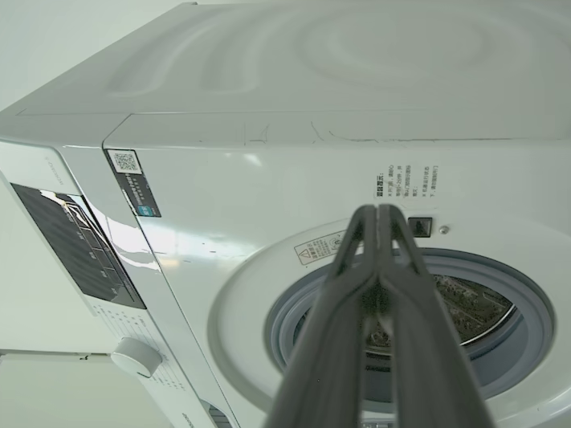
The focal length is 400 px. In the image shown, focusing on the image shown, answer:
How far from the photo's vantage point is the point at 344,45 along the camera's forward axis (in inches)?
17.78

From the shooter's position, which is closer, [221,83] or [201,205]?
[201,205]

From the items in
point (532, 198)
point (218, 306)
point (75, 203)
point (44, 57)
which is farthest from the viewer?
point (44, 57)

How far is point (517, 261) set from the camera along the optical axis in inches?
13.83

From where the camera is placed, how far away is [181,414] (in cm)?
62.7

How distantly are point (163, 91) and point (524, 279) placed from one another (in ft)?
1.28

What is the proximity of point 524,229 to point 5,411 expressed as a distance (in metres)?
1.66

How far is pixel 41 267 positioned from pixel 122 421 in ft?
1.70

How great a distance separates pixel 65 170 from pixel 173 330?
0.688 feet

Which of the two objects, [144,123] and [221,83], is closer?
[144,123]

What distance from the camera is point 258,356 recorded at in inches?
20.29

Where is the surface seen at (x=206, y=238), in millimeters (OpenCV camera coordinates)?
(-66, 20, 364)

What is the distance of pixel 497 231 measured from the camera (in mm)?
329

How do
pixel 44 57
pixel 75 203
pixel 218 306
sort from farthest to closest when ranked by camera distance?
pixel 44 57, pixel 218 306, pixel 75 203

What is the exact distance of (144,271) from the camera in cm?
41.2

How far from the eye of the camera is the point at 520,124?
0.27m

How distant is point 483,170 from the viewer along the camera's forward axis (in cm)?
27.1

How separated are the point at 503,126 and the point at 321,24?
13.79 inches

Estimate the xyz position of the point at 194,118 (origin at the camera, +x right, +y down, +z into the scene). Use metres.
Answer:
(-0.071, -0.077, 0.334)

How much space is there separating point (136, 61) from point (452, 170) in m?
0.35

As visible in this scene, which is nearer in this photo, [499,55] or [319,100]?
[319,100]

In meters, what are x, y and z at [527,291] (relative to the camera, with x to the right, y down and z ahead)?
(0.245, 0.082, 0.371)

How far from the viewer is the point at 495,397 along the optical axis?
51.7cm
